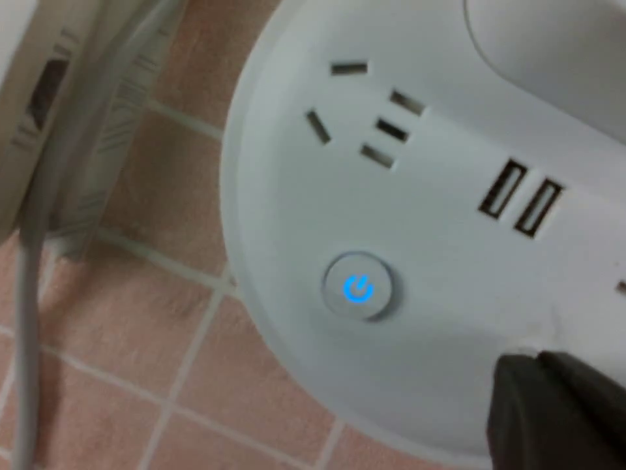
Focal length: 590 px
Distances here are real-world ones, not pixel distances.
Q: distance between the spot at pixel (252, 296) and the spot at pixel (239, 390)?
4.6 cm.

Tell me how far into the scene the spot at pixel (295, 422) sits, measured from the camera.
17.9 cm.

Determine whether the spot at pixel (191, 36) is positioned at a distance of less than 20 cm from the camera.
Yes.

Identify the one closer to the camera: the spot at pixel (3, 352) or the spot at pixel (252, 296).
The spot at pixel (252, 296).

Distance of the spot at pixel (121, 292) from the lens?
17.6 cm.

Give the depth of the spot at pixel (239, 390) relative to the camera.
17.8 cm.

